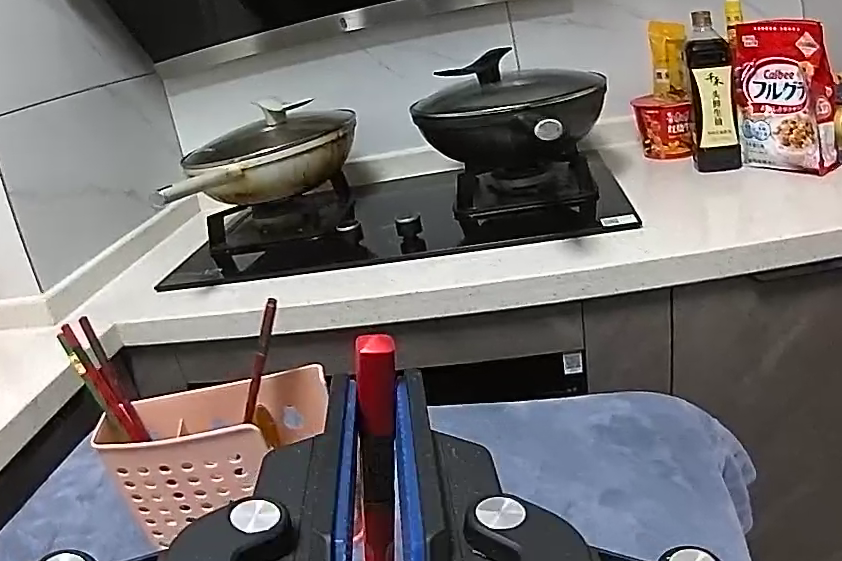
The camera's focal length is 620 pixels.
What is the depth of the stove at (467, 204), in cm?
105.2
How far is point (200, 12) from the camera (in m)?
1.163
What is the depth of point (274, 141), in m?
0.990
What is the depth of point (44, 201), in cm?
94.3
